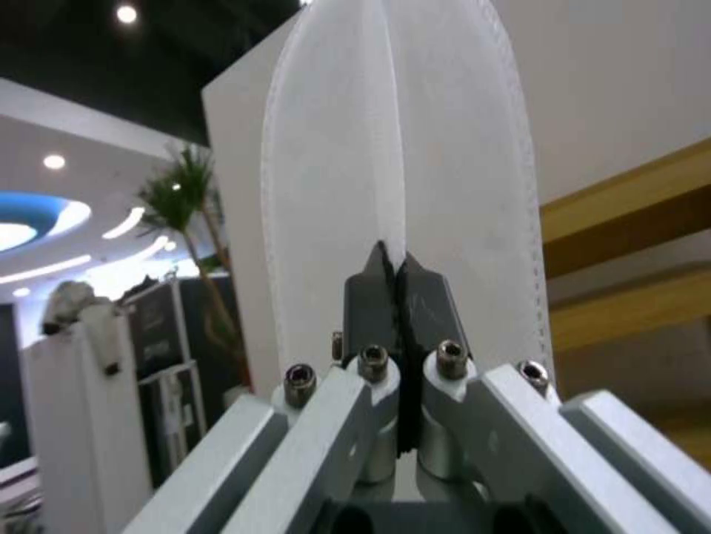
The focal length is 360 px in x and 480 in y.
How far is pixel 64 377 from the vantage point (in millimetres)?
1855

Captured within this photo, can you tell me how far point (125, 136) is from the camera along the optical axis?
3.995 m

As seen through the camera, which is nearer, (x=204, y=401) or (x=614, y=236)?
(x=614, y=236)

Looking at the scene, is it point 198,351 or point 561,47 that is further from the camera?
point 198,351

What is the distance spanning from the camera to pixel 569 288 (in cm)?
166.5

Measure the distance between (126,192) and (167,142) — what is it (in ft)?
2.531

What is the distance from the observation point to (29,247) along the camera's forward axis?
15.892 feet

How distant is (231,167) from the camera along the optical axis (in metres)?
2.373

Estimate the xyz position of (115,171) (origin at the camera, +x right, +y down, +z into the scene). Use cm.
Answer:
(-285.1, -83.6, 420.5)

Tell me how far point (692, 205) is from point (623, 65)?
1.790ft

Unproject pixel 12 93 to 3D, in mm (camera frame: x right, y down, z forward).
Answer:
(-3031, -1137, 3158)

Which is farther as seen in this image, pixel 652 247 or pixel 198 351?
pixel 198 351

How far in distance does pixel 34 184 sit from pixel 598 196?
511.5 centimetres

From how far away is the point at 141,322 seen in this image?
299.9cm

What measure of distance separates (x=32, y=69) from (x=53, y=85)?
165 millimetres

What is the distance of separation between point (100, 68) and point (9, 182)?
50.45 inches

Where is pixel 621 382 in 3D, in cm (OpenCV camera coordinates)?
(116.2, 38.2, 158.3)

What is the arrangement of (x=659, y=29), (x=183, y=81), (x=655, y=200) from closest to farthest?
1. (x=655, y=200)
2. (x=659, y=29)
3. (x=183, y=81)

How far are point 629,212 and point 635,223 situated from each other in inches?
8.07

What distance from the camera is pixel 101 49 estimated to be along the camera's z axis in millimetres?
3977

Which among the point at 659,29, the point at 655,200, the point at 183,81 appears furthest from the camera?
the point at 183,81

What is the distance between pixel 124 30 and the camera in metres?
4.085

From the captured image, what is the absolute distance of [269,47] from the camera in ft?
7.054
